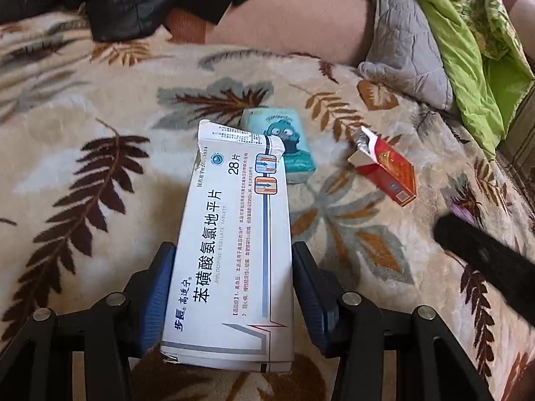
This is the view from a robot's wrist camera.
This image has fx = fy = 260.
closer: the red cigarette pack at (385, 170) or the leaf-print blanket at (20, 203): leaf-print blanket
spatial distance the red cigarette pack at (385, 170) to the grey cushion at (407, 49) (centimetres): 40.5
required jaw opening for the white medicine box at (236, 262) (centimetres): 5.0
the white medicine box at (236, 262) z-depth (centimetres): 10.4
farther from viewpoint the grey cushion at (407, 49) vs the teal tissue packet at (299, 161): grey cushion
